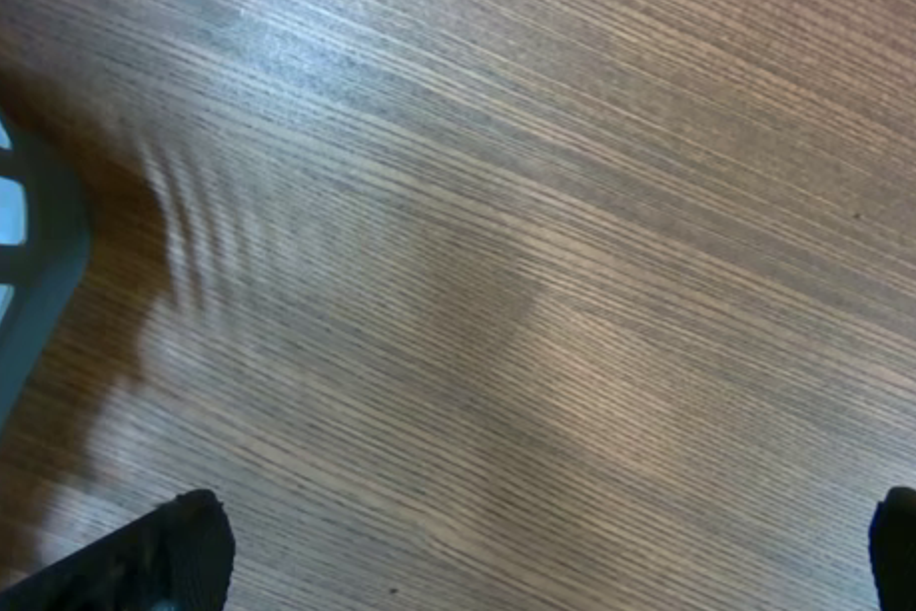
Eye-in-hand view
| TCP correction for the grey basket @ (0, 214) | Left 0.140 m; up 0.019 m. |
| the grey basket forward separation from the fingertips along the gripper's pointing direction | 0.085 m. |
